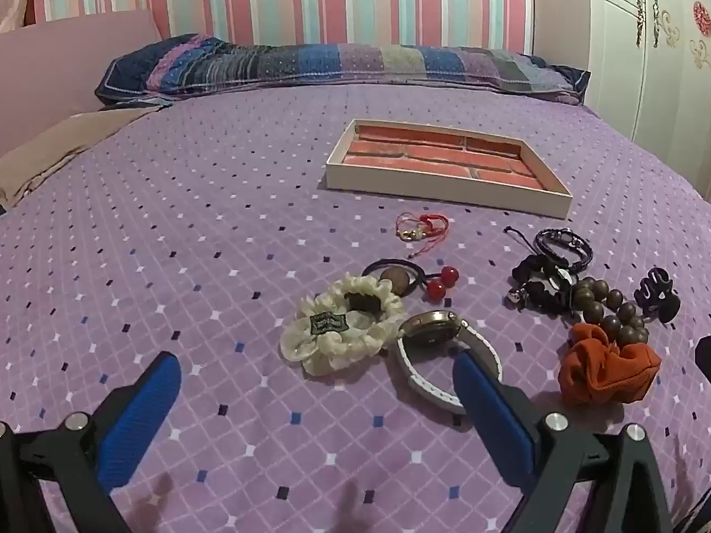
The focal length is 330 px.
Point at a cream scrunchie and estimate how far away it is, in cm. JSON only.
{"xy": [341, 321], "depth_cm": 23.1}
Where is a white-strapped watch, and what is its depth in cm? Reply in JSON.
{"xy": [437, 337], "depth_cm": 20.9}
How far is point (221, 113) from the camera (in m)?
0.85
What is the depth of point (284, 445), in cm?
18.0
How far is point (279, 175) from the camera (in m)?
0.47
